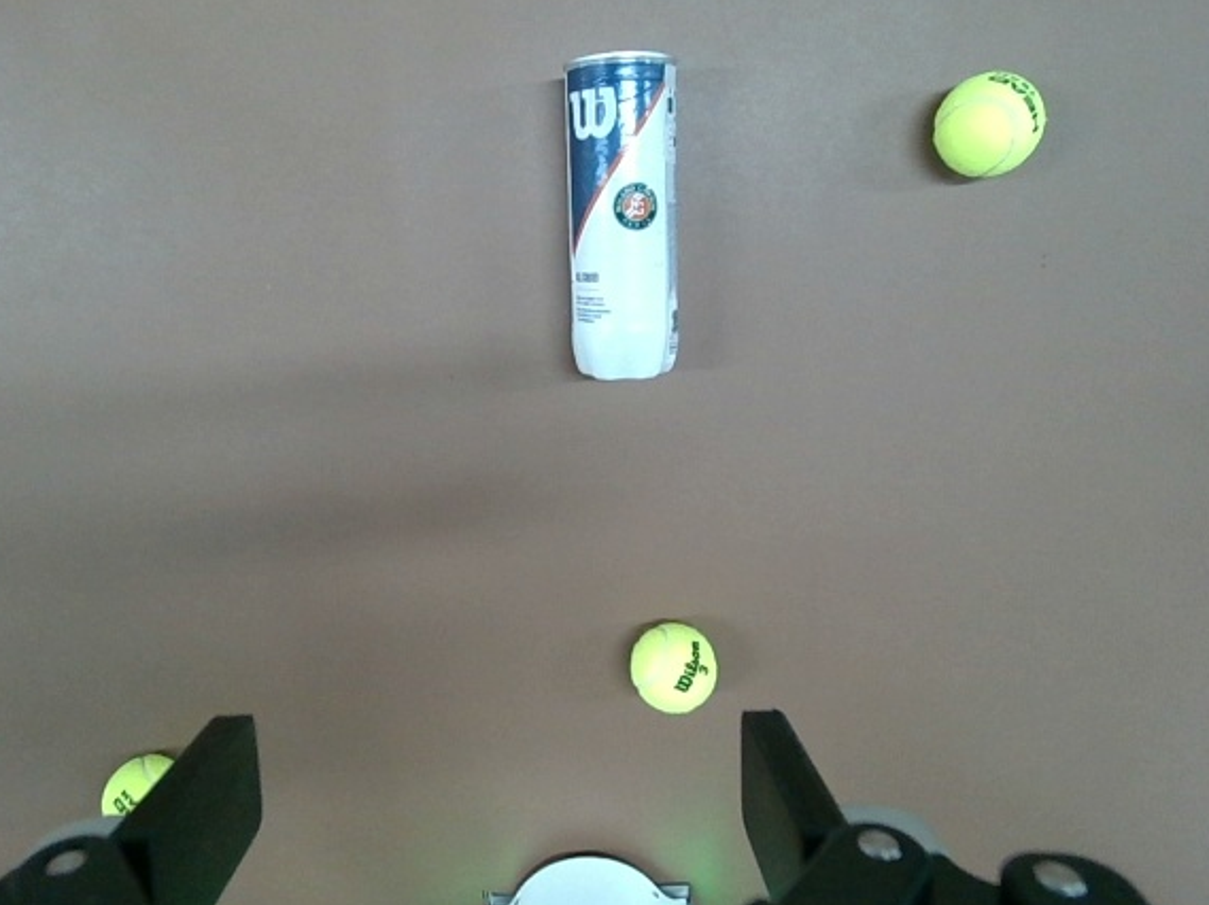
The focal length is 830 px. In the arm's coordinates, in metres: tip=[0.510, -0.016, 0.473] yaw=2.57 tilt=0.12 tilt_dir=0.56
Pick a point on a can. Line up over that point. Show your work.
Can: at (619, 92)
Spot straight below the gripper: (567, 362)
Error right in the image ≈ 0.037 m
Error up in the image ≈ 0.182 m
Image right, in the arm's axes = (cos(yaw), sin(yaw)) = (cos(2.57), sin(2.57)) = (-0.841, 0.541)
Image up, in the arm's axes = (-sin(yaw), cos(yaw)) = (-0.541, -0.841)
Move = error right × image right + error up × image up = 0.037 × (-0.841, 0.541) + 0.182 × (-0.541, -0.841) = (-0.130, -0.133) m
Target = tip + move = (0.510, -0.016) + (-0.130, -0.133) = (0.380, -0.149) m
Distance to move = √((-0.130)² + (-0.133)²) = 0.186 m
Lined up already (within 0.02 m)? 0.186 ≥ 0.02, so no
